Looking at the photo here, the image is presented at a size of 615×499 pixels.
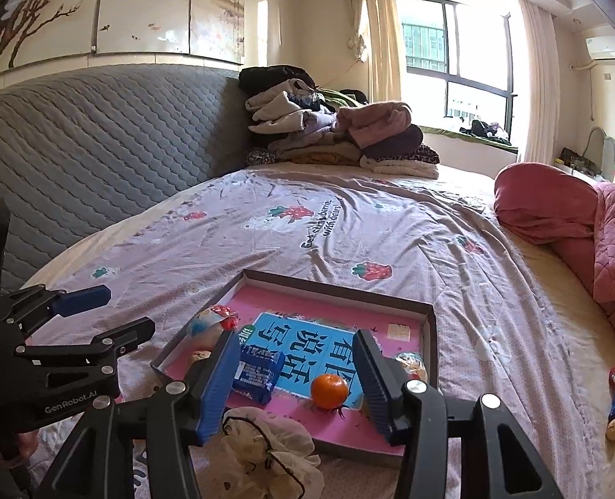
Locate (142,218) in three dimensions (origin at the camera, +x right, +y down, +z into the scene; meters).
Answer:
(-0.501, -0.102, 0.694)

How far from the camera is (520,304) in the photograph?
355mm

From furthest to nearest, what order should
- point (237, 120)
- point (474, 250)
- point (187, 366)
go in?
1. point (237, 120)
2. point (474, 250)
3. point (187, 366)

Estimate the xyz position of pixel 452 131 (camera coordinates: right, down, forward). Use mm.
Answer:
(1536, -1272, 2295)

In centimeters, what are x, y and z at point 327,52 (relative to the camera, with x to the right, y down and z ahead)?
(23.1, -205.5, 218.6)

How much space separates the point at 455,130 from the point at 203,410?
125.54 inches

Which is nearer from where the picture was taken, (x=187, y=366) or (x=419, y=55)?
(x=187, y=366)

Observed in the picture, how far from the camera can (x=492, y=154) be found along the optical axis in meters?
2.17

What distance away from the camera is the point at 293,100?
4.035 feet

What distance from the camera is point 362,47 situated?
1998 mm

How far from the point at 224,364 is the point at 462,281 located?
0.46m

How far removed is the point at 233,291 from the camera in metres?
0.40

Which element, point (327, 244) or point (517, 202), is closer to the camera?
point (327, 244)

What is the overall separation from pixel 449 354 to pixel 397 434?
0.29 metres

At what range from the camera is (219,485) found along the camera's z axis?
0.500 feet

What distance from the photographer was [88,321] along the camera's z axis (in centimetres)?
31.1

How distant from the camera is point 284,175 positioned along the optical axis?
0.98 m

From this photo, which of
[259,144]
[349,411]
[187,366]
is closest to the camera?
[349,411]

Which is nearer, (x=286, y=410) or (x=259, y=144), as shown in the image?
(x=286, y=410)

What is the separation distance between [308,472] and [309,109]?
1.42m

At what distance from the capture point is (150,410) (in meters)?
0.06

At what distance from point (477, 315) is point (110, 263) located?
0.71 meters

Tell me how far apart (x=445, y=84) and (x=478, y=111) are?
0.53 m
